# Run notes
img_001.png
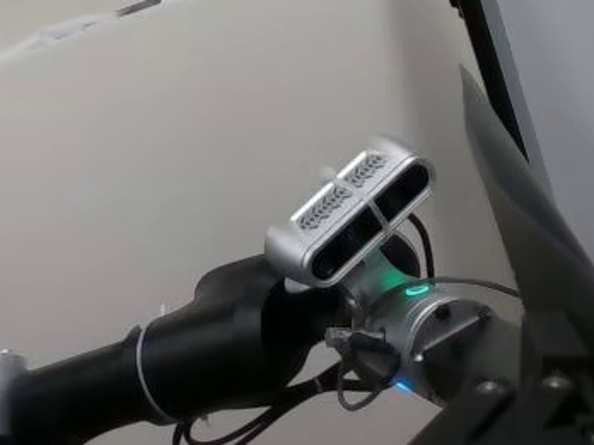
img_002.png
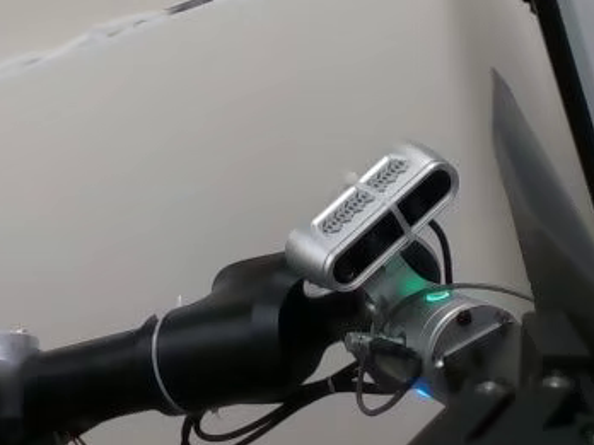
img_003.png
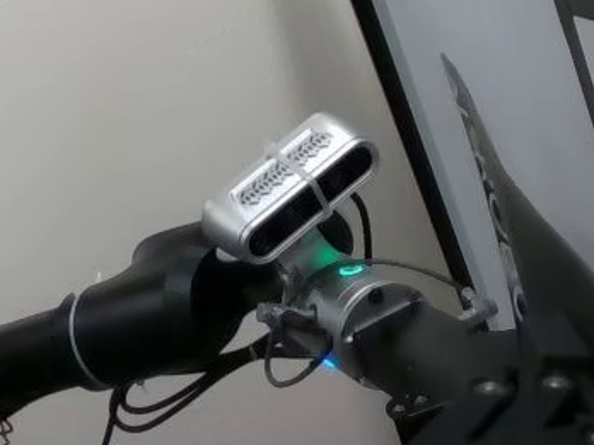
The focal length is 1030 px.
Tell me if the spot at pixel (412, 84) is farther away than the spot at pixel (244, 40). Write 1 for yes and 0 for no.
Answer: 0
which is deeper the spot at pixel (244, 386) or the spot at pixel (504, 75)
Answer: spot at pixel (244, 386)
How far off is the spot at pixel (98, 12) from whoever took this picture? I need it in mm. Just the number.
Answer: 1082
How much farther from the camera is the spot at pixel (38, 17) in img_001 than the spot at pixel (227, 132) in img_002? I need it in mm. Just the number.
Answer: 167
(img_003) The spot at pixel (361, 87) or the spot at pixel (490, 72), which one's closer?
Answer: spot at pixel (490, 72)
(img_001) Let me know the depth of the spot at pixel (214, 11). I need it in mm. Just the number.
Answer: 1051
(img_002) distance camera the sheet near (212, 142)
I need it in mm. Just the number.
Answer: 1055
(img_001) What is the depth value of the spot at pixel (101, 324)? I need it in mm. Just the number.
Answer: 1103
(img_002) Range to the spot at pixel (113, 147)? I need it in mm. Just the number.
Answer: 1070
